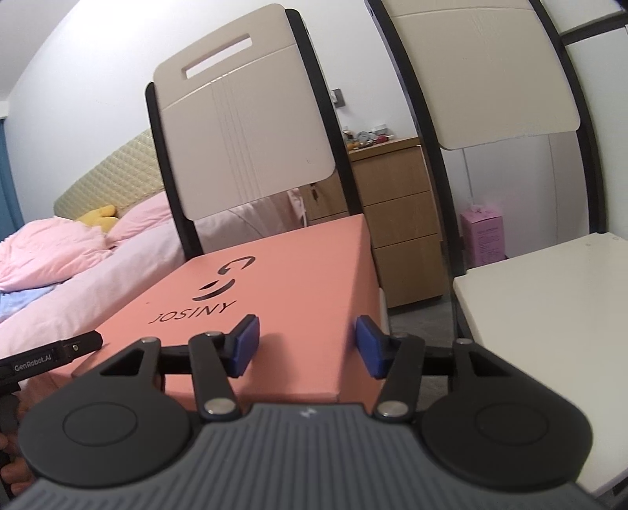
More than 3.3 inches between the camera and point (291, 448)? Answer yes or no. No
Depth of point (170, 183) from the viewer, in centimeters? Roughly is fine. Roughly 49 centimeters.
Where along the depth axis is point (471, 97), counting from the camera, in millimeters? 333 millimeters.
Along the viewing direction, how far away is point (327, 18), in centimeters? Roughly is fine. Its depth is about 102 centimeters.
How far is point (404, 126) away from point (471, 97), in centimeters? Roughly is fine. Looks like 89 centimeters.
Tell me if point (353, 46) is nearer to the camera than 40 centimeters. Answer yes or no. No
